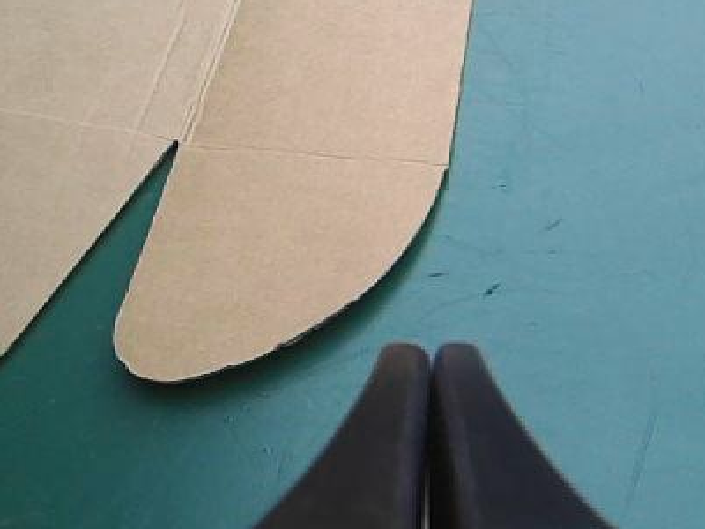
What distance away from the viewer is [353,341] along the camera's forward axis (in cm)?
27.9

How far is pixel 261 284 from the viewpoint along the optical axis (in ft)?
0.96

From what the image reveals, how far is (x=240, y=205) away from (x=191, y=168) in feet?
0.09

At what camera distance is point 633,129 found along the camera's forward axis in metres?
0.31

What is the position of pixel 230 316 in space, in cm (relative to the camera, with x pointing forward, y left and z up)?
(28.8, 3.9, -1.6)

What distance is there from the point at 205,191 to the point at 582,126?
139 mm

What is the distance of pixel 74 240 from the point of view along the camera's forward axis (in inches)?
12.14

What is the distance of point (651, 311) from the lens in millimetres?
274

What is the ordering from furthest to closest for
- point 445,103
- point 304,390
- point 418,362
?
point 445,103
point 304,390
point 418,362

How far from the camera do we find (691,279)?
279 millimetres

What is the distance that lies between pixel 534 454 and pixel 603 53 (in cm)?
27.3

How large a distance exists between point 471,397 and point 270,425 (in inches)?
6.81

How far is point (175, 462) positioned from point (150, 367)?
0.03 metres

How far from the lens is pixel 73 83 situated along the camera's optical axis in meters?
0.35

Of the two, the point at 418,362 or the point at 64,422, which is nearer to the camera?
the point at 418,362

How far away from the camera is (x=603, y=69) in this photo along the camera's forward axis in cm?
32.7

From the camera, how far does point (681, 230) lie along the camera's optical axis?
288 millimetres

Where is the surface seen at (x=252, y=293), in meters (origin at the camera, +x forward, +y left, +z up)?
(0.291, 0.032, -0.009)

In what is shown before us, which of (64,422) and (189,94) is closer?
(64,422)

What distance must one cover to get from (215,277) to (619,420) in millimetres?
136

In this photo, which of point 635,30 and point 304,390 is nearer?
point 304,390

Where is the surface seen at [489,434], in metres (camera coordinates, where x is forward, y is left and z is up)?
(0.094, -0.015, -0.018)

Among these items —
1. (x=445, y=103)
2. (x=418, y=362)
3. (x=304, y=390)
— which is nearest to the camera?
(x=418, y=362)
